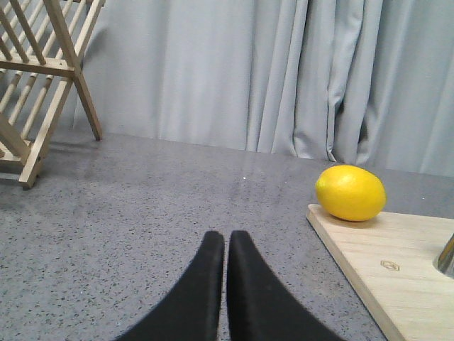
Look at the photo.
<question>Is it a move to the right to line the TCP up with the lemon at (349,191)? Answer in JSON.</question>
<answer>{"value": true}</answer>
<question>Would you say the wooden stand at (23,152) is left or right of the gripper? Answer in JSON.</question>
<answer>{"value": "left"}</answer>
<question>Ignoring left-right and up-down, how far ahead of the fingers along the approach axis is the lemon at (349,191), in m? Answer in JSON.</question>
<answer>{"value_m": 0.251}</answer>
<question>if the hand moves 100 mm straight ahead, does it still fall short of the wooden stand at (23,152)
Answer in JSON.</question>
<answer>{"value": true}</answer>
